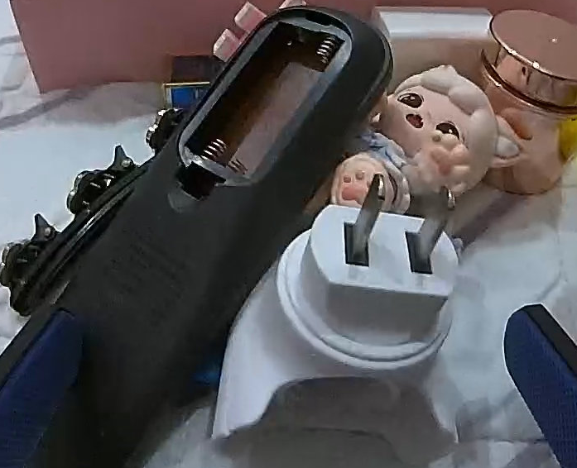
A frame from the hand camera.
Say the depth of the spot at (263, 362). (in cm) approx. 10.1 centimeters
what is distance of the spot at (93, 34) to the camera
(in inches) approx. 6.7 inches
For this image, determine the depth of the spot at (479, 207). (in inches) approx. 6.5 inches
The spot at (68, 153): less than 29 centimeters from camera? yes
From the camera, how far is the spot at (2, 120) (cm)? approx. 17.6 centimeters
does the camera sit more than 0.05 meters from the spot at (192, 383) yes
